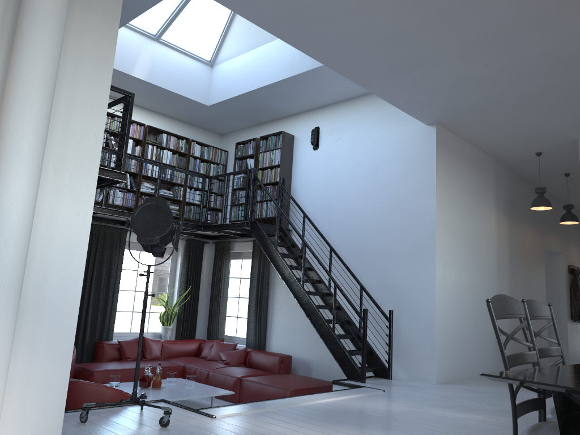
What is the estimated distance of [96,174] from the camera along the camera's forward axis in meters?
3.18

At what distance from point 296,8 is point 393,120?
3291mm

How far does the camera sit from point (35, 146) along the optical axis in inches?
104

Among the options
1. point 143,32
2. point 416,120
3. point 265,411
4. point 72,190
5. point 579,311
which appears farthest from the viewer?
point 579,311

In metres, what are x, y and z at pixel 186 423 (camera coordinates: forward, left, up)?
(3.47, 0.71, -1.56)

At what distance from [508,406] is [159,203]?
3.83 metres

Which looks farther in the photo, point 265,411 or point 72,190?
point 265,411

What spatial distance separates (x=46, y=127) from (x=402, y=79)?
387 cm

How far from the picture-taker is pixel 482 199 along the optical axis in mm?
7572

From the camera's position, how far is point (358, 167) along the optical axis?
7.46m

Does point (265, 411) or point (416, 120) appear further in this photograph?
point (416, 120)

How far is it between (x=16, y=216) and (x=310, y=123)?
6.18 m

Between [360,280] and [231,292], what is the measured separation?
2.95 meters

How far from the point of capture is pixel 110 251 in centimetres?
795

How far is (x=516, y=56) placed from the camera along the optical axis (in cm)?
485

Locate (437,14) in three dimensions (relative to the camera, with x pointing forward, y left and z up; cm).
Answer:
(423, -124, 154)

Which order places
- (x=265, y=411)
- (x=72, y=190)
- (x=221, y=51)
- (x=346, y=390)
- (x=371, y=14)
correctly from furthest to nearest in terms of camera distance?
1. (x=221, y=51)
2. (x=346, y=390)
3. (x=371, y=14)
4. (x=265, y=411)
5. (x=72, y=190)

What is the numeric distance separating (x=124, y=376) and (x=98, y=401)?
329 cm

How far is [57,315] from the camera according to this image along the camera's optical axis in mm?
2927

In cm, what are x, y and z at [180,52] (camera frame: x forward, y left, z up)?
(815, 177, 235)

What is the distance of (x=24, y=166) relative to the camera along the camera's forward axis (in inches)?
102

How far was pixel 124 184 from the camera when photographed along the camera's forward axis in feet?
26.4

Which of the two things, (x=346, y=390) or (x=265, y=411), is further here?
(x=346, y=390)
